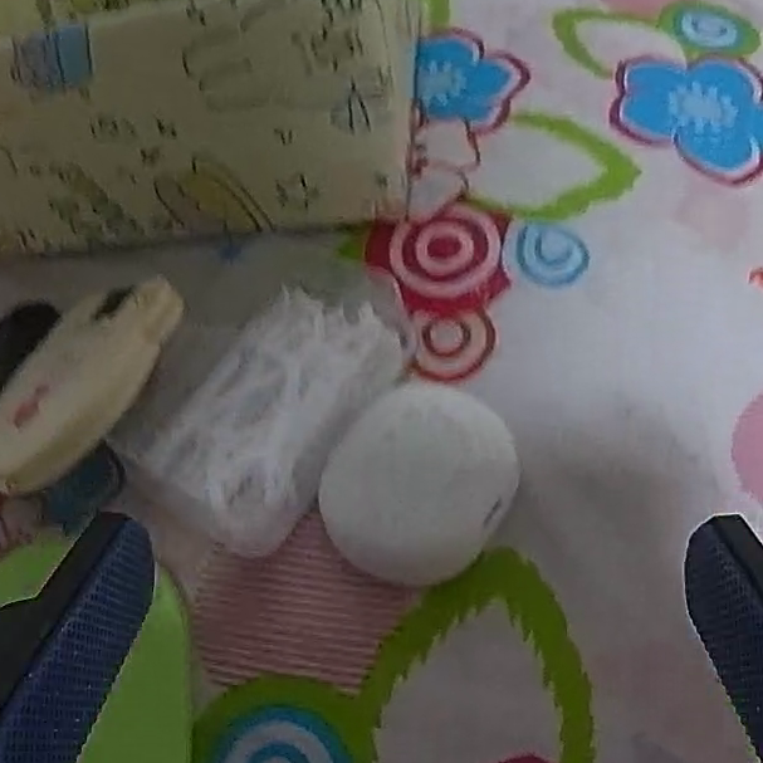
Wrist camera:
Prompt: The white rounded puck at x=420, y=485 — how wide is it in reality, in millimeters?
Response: Around 46 millimeters across.

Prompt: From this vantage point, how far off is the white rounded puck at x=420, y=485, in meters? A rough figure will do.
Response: The white rounded puck at x=420, y=485 sits about 0.19 meters away.

